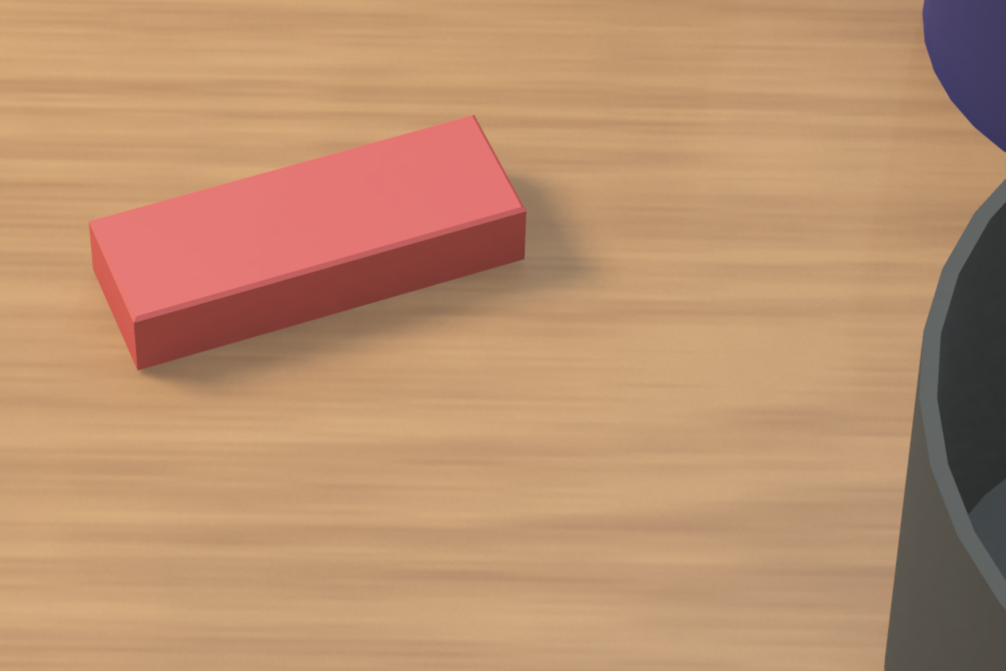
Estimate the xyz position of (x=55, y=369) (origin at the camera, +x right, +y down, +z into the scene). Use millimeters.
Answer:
(-90, 7, 780)

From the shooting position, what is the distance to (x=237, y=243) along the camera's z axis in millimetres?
781

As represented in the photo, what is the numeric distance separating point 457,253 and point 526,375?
0.098ft

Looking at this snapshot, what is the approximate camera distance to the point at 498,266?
2.625 feet

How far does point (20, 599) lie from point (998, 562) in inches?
7.38

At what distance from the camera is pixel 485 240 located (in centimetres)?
79.1

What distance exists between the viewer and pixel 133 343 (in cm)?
77.5

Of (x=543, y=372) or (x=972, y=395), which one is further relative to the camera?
(x=543, y=372)

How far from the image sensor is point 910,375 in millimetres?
784

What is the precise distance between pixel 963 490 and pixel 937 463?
0.329 ft

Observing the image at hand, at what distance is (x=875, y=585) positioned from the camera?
0.750 metres

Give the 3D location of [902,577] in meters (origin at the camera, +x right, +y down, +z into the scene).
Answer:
(0.071, 0.043, 0.689)

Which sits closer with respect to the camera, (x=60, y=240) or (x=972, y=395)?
(x=972, y=395)

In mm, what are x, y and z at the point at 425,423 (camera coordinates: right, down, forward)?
(-15, 17, 773)

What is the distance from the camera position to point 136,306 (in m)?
0.770

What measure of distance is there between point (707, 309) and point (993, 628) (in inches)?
6.74

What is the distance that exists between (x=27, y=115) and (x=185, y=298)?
7.6 cm

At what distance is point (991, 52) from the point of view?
810 millimetres

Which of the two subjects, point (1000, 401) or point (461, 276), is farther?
point (461, 276)

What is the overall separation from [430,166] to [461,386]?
0.157 feet

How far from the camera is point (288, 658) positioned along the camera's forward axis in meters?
0.736
